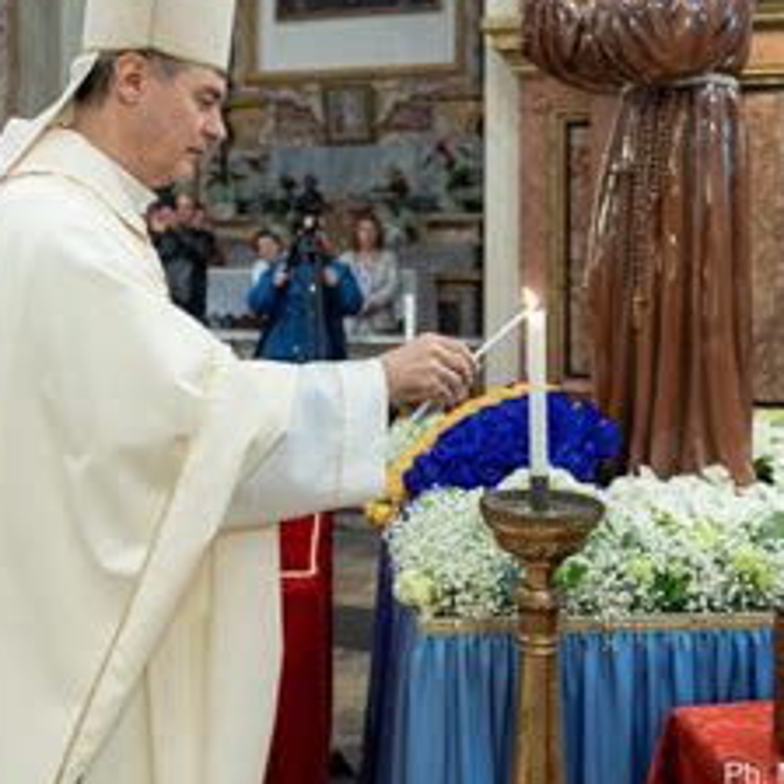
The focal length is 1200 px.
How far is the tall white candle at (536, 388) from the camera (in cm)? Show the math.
Edges: (534, 295), (538, 486)
Physical span ≈ 28.6 cm
Span in the image = √((538 - 534)² + (486 - 295)²) = 191 px
Depth = focal length · physical span / span in the image = 1200 · 28.6 / 191 = 179.7 cm
